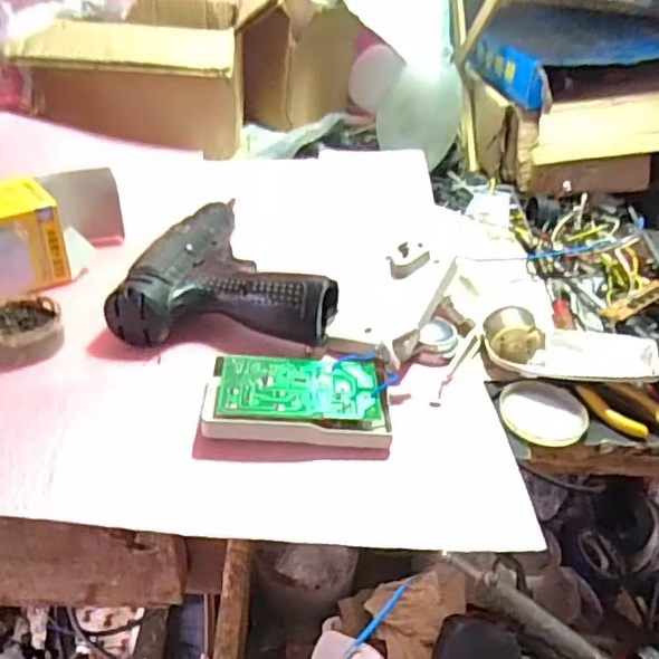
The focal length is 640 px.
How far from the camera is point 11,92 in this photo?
23.80 inches

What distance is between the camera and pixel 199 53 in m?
0.604

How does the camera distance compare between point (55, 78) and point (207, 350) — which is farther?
point (55, 78)

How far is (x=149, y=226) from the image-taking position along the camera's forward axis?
22.89 inches

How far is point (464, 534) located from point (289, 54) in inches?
21.83

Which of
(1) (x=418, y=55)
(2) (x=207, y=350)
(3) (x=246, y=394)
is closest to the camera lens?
(3) (x=246, y=394)

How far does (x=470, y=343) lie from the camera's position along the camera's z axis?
0.471 meters

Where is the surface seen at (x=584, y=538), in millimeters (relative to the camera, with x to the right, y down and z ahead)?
(205, 169, 514)

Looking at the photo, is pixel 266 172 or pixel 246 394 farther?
pixel 266 172

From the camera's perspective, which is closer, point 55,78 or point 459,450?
point 459,450

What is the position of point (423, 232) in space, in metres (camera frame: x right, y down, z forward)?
(0.085, -0.087, 0.576)

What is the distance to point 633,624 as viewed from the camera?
466 millimetres

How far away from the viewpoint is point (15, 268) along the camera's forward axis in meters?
0.468

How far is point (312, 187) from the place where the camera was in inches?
24.76

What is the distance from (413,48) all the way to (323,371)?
17.59 inches

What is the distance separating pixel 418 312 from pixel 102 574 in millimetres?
309

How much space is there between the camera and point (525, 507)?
0.355 m

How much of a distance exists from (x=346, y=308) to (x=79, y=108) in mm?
378

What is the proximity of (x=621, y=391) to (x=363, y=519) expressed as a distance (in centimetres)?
20.9

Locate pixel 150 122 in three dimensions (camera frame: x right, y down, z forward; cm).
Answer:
(-18.8, -21.8, 67.1)

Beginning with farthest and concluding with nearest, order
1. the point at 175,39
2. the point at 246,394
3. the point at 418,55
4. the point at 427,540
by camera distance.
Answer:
the point at 418,55
the point at 175,39
the point at 246,394
the point at 427,540

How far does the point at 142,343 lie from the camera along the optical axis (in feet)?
1.449

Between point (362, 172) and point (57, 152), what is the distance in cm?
29.3
